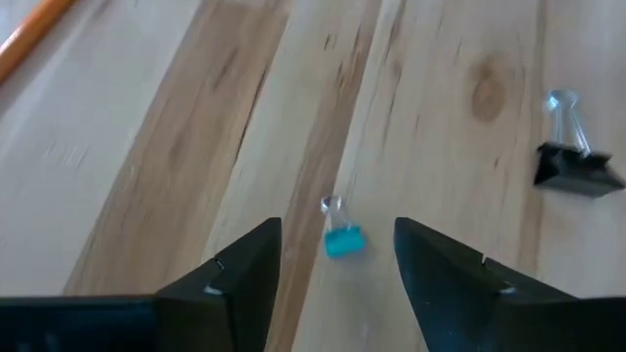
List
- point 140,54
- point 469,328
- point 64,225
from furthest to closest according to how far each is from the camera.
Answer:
point 140,54, point 64,225, point 469,328

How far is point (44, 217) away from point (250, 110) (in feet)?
0.31

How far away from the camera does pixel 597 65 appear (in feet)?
0.60

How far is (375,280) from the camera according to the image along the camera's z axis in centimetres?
13.5

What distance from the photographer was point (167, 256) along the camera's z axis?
5.02 inches

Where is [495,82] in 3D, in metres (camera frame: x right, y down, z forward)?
(0.098, -0.052, 0.170)

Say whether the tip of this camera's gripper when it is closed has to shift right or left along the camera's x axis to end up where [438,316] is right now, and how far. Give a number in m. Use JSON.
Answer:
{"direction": "right", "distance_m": 0.021}

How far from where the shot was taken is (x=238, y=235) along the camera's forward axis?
133mm

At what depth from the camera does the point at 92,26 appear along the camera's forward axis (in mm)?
149

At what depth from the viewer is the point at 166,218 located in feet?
0.43

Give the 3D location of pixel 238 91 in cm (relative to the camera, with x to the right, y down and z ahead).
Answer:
(-3.6, -4.1, 15.0)

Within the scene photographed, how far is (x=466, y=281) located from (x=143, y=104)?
14.5cm

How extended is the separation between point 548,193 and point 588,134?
45mm

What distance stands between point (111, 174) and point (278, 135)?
7.3 cm

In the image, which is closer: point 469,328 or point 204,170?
point 469,328

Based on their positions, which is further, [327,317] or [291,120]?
[291,120]

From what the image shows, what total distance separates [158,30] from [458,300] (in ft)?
0.55

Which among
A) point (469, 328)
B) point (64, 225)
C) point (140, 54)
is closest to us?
point (469, 328)

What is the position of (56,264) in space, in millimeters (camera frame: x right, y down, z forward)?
(-100, 33, 121)

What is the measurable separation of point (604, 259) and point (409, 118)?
116 mm

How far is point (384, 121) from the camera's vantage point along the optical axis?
0.16 meters

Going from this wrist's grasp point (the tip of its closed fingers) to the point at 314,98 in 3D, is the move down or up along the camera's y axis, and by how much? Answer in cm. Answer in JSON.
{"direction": "up", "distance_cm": 5.8}

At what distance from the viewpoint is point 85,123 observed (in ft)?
0.45

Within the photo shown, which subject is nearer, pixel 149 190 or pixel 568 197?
pixel 149 190

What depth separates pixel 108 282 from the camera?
122 mm

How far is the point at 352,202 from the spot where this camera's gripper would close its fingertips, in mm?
35

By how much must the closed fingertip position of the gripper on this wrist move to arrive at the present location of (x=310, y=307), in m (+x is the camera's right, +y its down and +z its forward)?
(-0.012, 0.034, 0.020)
